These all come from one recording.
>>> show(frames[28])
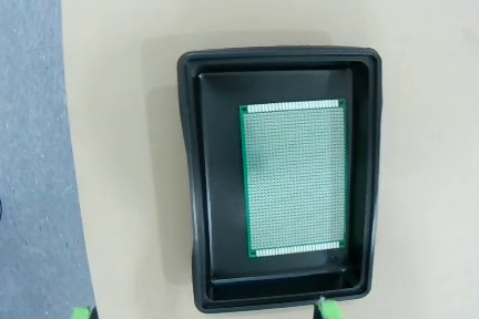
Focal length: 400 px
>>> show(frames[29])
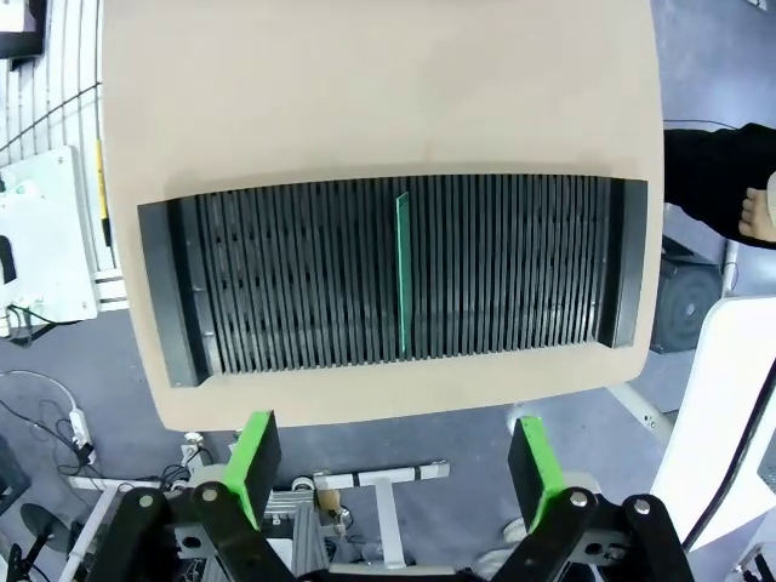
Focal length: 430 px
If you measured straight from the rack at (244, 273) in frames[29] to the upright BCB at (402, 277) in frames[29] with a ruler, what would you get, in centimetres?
About 15 centimeters.
